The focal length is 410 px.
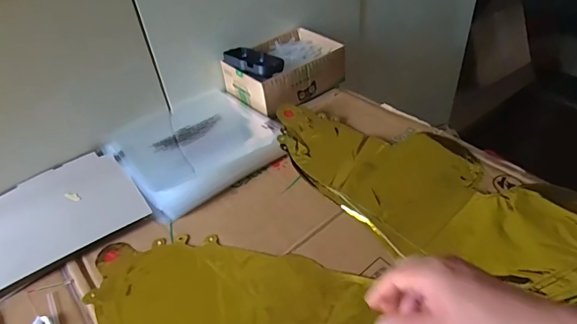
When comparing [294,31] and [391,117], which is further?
[294,31]

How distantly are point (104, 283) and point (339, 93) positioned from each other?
19.14 inches

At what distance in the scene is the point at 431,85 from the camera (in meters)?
1.481

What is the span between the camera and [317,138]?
610 mm

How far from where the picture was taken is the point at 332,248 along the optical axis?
478 mm

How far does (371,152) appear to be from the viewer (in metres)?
0.593

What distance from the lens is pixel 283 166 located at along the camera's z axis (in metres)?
0.592

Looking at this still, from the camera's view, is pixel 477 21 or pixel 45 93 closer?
pixel 45 93

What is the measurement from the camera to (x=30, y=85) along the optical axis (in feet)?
2.113

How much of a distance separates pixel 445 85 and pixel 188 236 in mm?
1225

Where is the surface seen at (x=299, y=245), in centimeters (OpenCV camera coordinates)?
(1.3, 10.0, 48.3)

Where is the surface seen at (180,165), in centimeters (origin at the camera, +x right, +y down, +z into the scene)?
(-16.2, 0.5, 60.7)

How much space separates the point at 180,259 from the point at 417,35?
1.233 m

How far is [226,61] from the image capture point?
703 mm

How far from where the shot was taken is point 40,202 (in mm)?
560

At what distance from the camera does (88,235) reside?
1.715 ft

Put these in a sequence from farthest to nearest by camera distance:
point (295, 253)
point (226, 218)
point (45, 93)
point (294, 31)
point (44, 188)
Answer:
1. point (294, 31)
2. point (45, 93)
3. point (44, 188)
4. point (226, 218)
5. point (295, 253)

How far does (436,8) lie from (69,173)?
121.1 cm

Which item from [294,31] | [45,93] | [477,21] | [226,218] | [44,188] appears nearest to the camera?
[226,218]

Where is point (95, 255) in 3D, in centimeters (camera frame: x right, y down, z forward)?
(-23.9, 11.6, 50.1)

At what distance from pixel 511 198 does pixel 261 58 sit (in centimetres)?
44.5

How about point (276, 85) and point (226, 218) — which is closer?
point (226, 218)

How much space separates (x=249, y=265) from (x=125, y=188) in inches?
8.80
